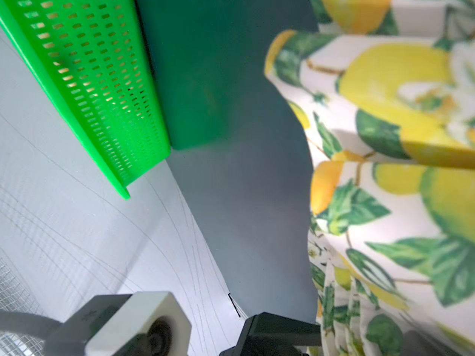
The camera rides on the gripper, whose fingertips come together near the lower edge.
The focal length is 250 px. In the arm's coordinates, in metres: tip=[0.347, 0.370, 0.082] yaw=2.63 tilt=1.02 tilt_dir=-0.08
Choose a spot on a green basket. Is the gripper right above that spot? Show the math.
Green basket: at (71, 28)
Spot straight below the gripper: (384, 256)
Offset right in the picture ≈ -0.264 m
Offset up in the picture ≈ 0.041 m
Picture right, in the arm's axes = (cos(yaw), sin(yaw)) = (cos(2.63), sin(2.63)) = (-0.872, 0.490)
Picture up, in the arm's axes = (-sin(yaw), cos(yaw)) = (-0.490, -0.872)
Move = offset right * picture right + offset up * picture up = -0.264 * (-0.872, 0.490) + 0.041 * (-0.490, -0.872) = (0.210, -0.165) m
Target = tip + move = (0.347, 0.370) + (0.210, -0.165) = (0.557, 0.205) m
Distance to move = sqrt(0.210^2 + (-0.165)^2) = 0.267 m
Lined up (within 0.02 m)? 0.267 >= 0.02, so no
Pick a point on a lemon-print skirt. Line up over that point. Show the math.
Lemon-print skirt: at (461, 117)
Spot straight below the gripper: (384, 256)
Offset right in the picture ≈ 0.006 m
Offset up in the picture ≈ 0.078 m
Picture right, in the arm's axes = (cos(yaw), sin(yaw)) = (cos(2.63), sin(2.63)) = (-0.872, 0.490)
Picture up, in the arm's axes = (-sin(yaw), cos(yaw)) = (-0.490, -0.872)
Move = offset right * picture right + offset up * picture up = 0.006 * (-0.872, 0.490) + 0.078 * (-0.490, -0.872) = (-0.043, -0.065) m
Target = tip + move = (0.347, 0.370) + (-0.043, -0.065) = (0.304, 0.305) m
Distance to move = sqrt((-0.043)^2 + (-0.065)^2) = 0.078 m
Lined up to begin with (within 0.02 m)? 0.078 >= 0.02, so no
